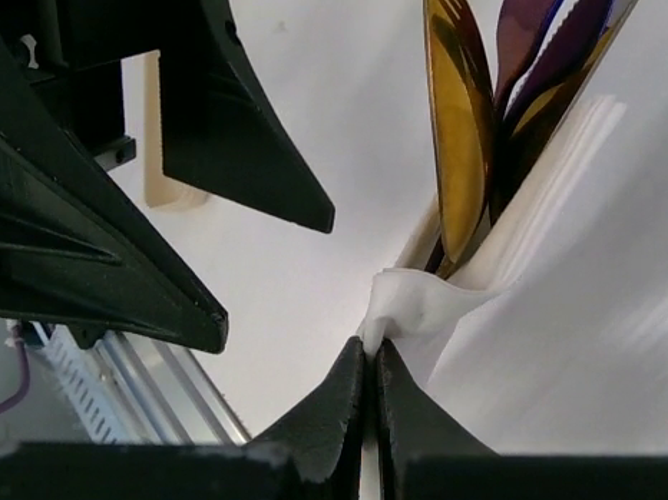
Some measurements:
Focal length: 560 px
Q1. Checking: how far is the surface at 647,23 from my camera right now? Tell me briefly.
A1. Estimated at 0.248 m.

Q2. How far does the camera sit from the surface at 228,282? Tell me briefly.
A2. Around 0.392 m.

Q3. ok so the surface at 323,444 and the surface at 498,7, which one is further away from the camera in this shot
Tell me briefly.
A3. Looks like the surface at 498,7.

